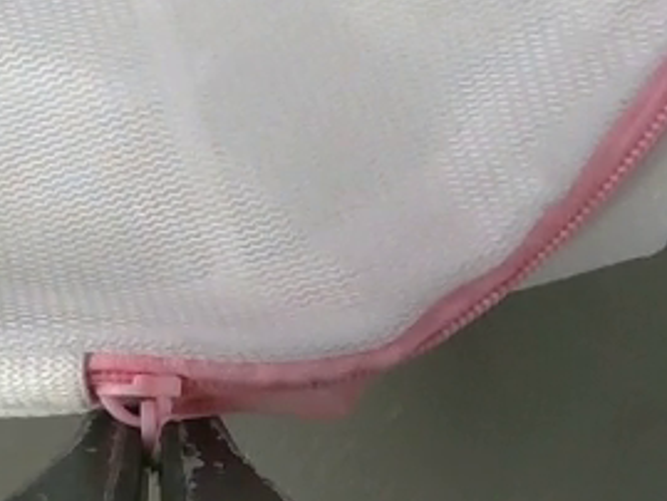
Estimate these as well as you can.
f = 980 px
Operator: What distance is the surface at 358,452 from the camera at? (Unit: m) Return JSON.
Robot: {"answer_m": 0.214}
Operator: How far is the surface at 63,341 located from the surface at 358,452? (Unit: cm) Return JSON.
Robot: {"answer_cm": 10.8}
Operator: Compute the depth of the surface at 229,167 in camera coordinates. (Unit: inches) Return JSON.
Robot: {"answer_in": 4.6}
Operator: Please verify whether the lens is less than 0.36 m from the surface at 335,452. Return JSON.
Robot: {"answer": true}
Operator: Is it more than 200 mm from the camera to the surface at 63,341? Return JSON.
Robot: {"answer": false}
